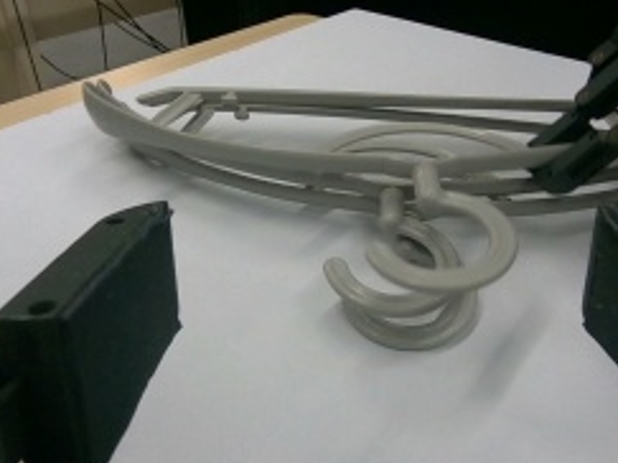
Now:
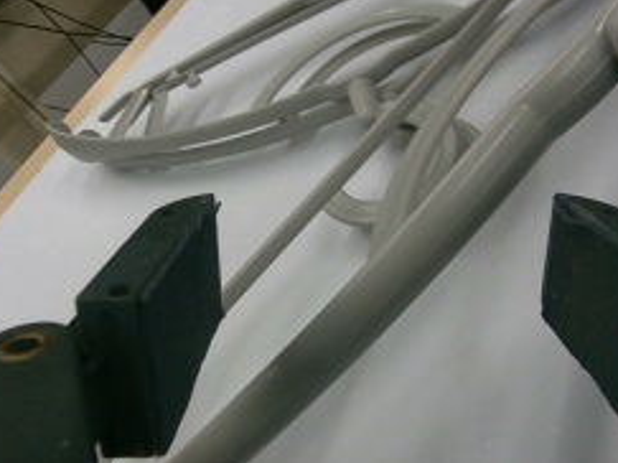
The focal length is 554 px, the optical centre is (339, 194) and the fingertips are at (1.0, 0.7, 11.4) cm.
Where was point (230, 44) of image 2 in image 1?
[287, 103]
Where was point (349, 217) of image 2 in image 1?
[342, 289]
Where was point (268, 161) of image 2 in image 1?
[274, 212]
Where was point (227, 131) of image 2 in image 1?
[256, 165]
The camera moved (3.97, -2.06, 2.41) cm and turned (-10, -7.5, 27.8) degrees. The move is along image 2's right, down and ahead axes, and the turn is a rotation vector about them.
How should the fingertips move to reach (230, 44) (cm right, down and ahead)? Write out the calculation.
Match in image 1: (287, 103)
Lens distortion: small
With the camera's turn undone = (287, 103) rotated by (10, 7.5, -27.8) degrees = (295, 24)
Shift in x = 295 - 230 = 65 px
Pixels from centre = 295 - 339 = -44 px
Depth = (focal length · move right - pixels from centre · move ahead) / shift = (554 · 3.97 - (-44) · 2.41) / 65 = (2199.38 - (-106.04)) / 65 = 2305.42 / 65 = 35.5 cm
Right of the camera = (x - centre x) · depth / focal length = (230 - 339) · 35.5 / 554 = -7.0 cm
Down from the camera = (y - centre y) · depth / focal length = (44 - 194) · 35.5 / 554 = -9.6 cm
Offset = (right, down, depth) - fingertips = (-7.0, -9.6, 35.5) - (1.0, 0.7, 11.4) = (-8.0, -10.3, 24.1) cm
Is that point where the fingertips would close? no
